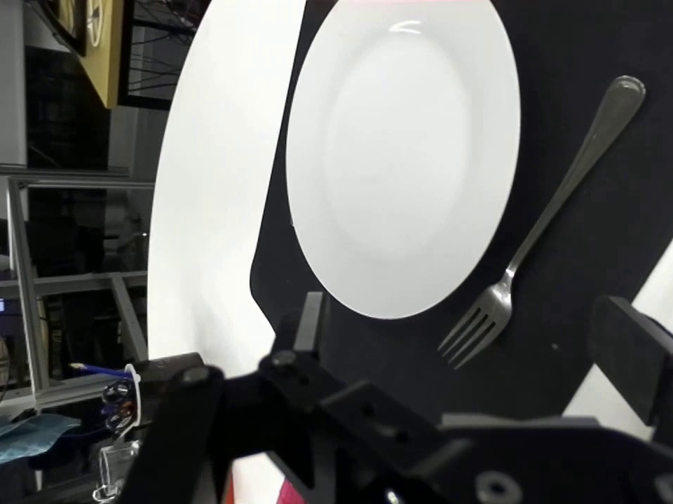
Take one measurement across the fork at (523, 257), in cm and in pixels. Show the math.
Real size: about 18.4 cm
Edges: (458, 357), (639, 80)
Size in pixels = sqrt((639 - 458)^2 + (357 - 80)^2) = 331 px
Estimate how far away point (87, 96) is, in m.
3.75
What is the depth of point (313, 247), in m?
0.42
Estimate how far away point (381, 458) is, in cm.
7.9
